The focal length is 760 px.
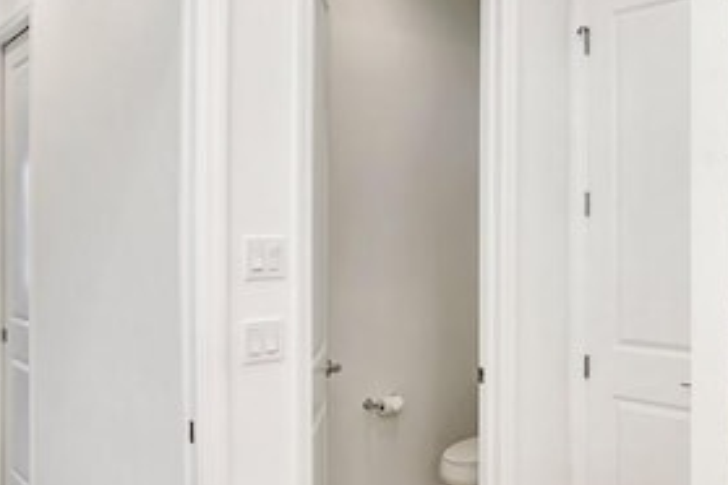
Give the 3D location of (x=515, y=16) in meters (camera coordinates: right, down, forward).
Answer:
(0.51, -0.75, 2.48)

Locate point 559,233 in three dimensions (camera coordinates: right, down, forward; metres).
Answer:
(0.69, -0.03, 2.61)

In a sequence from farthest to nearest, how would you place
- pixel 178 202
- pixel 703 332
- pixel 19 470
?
pixel 19 470 > pixel 178 202 > pixel 703 332

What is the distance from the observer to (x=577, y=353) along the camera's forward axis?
2616 millimetres

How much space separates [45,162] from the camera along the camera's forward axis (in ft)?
11.0

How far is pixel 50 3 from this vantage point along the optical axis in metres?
3.31

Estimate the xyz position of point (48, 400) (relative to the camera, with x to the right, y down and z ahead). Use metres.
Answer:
(-1.15, 0.61, 3.30)

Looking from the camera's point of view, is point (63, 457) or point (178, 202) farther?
point (63, 457)

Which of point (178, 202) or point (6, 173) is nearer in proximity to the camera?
point (178, 202)

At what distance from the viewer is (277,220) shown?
198 centimetres

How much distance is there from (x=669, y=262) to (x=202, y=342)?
1.44m

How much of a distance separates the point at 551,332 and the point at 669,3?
3.87 ft

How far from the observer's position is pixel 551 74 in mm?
2582

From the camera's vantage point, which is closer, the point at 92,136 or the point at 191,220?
the point at 191,220

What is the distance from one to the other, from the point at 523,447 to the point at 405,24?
6.65 ft

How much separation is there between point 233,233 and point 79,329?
1286mm

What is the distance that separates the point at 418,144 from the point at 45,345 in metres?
1.71

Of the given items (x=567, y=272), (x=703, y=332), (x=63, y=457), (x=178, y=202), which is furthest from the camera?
(x=63, y=457)

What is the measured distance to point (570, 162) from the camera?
2.63 m

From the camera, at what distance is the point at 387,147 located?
11.6ft

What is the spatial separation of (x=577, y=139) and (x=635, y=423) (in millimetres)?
1015

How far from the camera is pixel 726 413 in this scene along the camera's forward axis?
1.77m

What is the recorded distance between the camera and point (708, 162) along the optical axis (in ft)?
5.94
